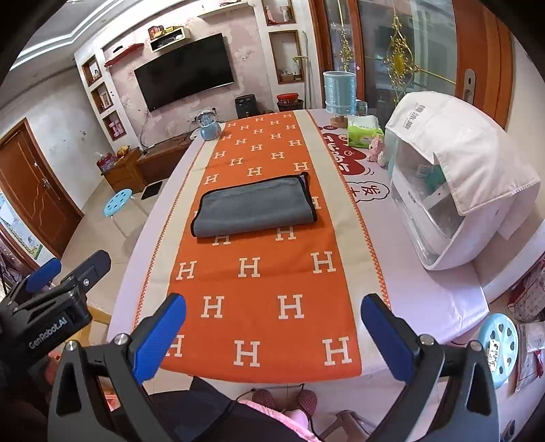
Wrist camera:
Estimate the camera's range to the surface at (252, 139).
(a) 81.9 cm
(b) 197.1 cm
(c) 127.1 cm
(a)

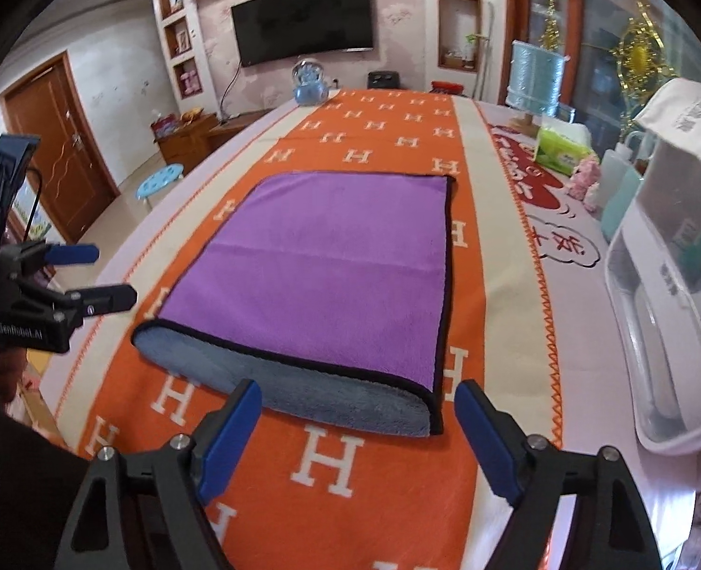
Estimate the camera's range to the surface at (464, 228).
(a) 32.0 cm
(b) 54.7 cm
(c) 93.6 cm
(a)

